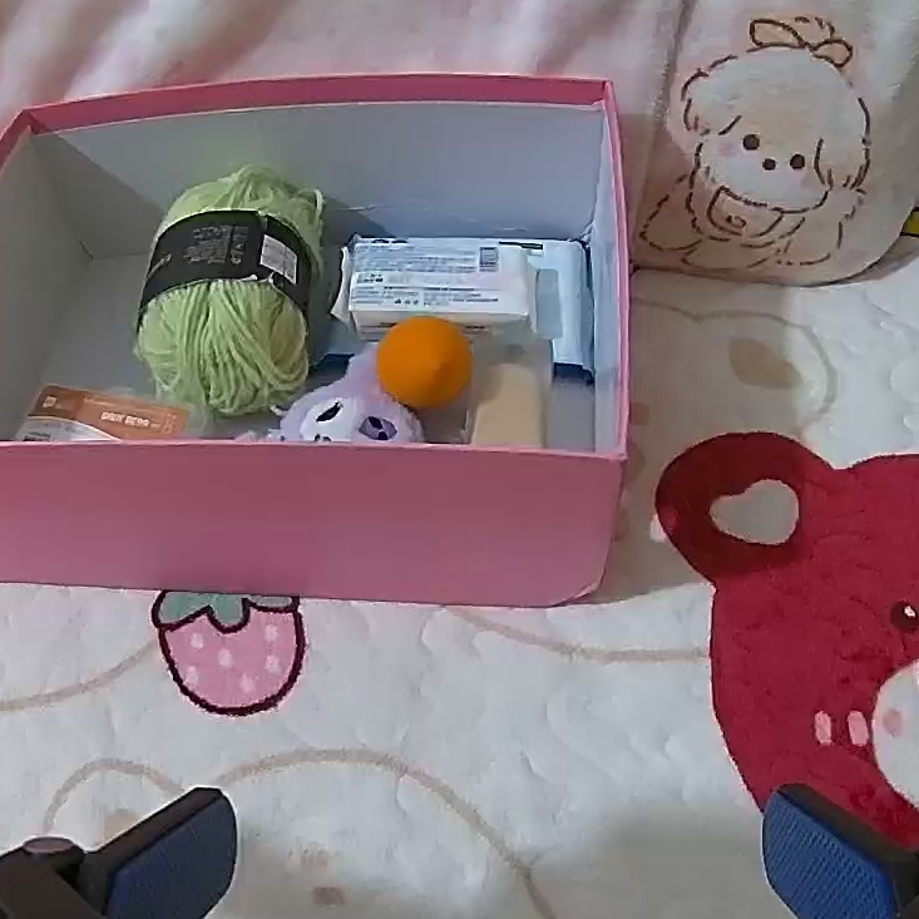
If the white packet were picked up and set down at the pink box seen at column 285, row 524, it would have traveled across the image to the left.
Horizontal move in the image needed to bring the green yarn ball seen at column 231, row 299 to the white packet: right.
Horizontal move in the image needed to bring the beige block seen at column 510, row 405 to the green yarn ball seen at column 231, row 299: left.
To place the orange card at the white packet, the robot would have to move it horizontally to the right in the image.
